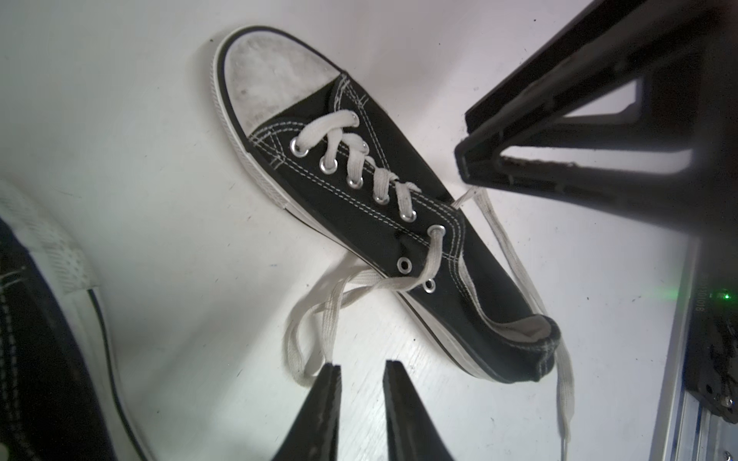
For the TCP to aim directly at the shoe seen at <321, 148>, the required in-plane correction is 23 mm to the left and 61 mm up.
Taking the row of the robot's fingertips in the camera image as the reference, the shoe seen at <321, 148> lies above it.
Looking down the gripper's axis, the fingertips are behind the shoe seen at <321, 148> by 78 mm.
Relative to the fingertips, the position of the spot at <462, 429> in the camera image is lower.
